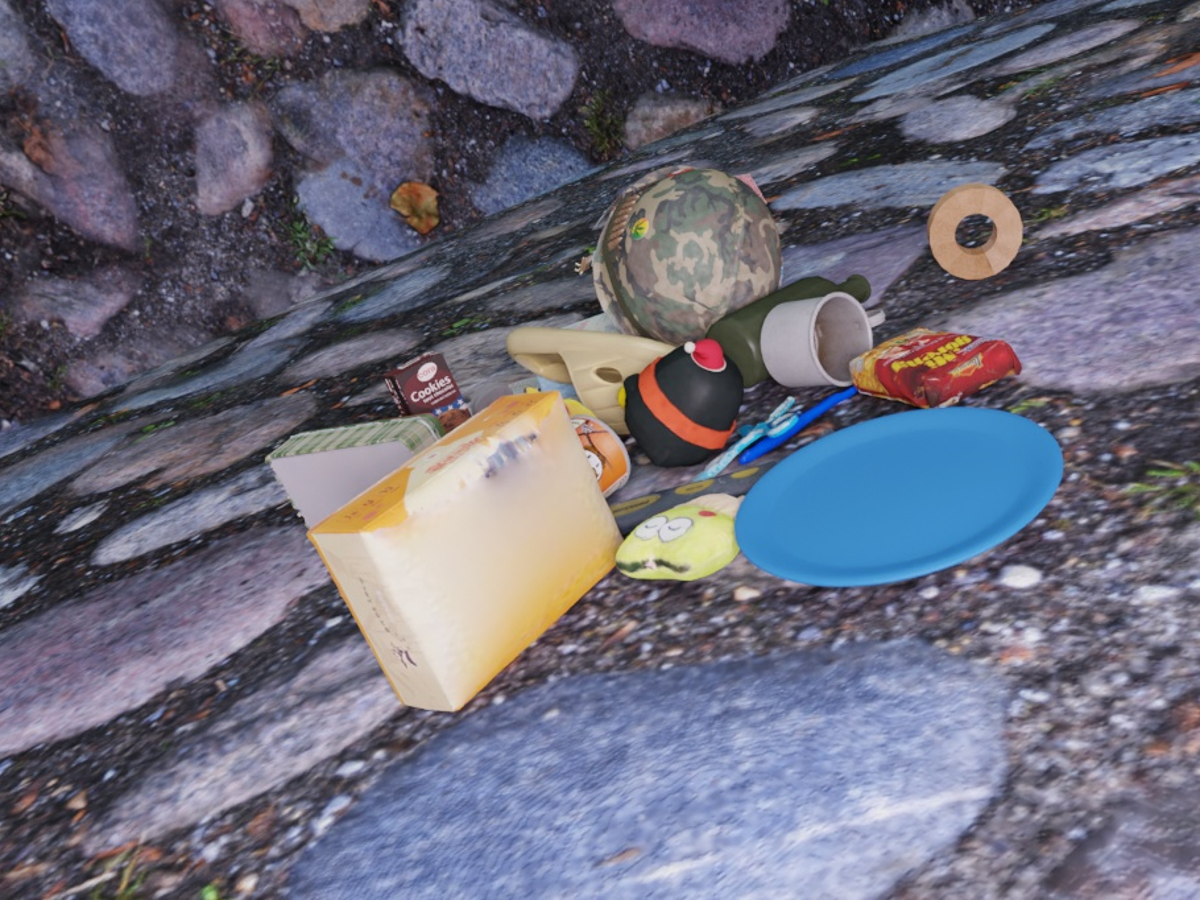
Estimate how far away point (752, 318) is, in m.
1.157
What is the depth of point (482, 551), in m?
0.809
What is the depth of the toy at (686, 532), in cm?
86.9
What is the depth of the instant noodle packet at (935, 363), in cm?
101.7
